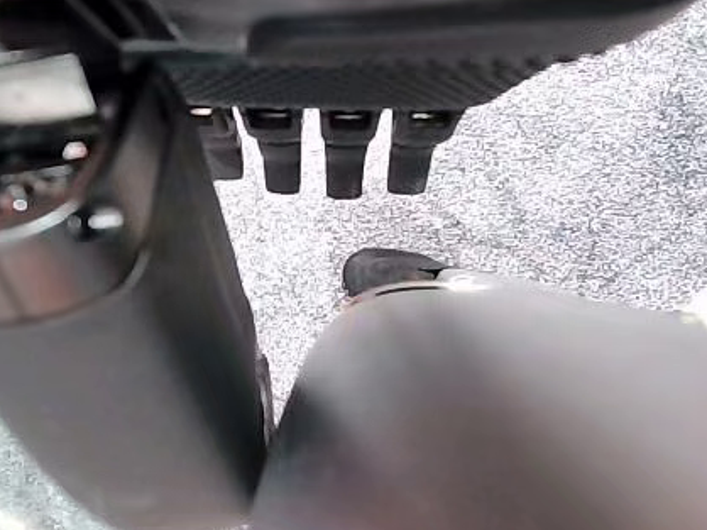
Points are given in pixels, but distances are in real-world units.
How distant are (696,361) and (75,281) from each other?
0.14 m

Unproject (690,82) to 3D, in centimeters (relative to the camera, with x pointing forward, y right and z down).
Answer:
(56.4, 35.1, -19.3)

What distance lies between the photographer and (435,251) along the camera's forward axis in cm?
59.5

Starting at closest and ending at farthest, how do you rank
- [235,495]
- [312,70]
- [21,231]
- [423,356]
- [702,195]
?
1. [21,231]
2. [312,70]
3. [235,495]
4. [423,356]
5. [702,195]

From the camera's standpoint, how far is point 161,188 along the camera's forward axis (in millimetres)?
60

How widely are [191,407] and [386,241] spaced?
0.53m

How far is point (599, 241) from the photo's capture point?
1.913 feet

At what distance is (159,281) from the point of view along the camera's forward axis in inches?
2.41

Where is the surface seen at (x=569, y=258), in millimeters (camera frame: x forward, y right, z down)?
(587, 232, -10)

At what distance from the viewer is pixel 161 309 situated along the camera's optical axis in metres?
0.06

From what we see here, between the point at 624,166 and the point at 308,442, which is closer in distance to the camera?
the point at 308,442

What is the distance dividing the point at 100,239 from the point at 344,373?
86 mm

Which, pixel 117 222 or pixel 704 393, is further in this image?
pixel 704 393

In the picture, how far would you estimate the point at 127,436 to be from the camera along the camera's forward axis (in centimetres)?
7.5

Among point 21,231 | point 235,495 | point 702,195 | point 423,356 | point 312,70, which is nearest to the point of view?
point 21,231

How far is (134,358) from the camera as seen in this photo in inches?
2.55

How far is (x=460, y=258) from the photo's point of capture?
0.59 m

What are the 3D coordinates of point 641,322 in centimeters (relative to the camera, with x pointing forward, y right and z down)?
(16.0, 8.3, 1.6)

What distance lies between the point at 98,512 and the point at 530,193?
1.841 ft

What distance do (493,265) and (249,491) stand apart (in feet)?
1.71

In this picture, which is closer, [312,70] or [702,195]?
[312,70]

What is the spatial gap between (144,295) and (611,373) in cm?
11.4

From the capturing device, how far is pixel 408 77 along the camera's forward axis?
7.3cm
